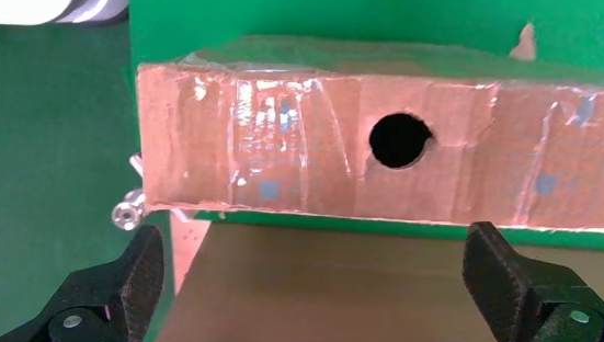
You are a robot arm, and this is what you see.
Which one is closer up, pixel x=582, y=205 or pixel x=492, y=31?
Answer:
pixel x=582, y=205
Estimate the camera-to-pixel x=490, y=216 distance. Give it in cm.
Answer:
approx. 17.5 cm
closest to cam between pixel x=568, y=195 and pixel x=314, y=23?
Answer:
pixel x=568, y=195
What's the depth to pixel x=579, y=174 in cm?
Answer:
approx. 17.1 cm
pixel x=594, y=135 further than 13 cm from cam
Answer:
yes
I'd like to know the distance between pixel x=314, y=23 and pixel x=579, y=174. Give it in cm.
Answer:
approx. 25.6 cm
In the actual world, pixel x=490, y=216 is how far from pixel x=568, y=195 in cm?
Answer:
approx. 2.8 cm
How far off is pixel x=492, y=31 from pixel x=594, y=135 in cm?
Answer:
approx. 22.2 cm
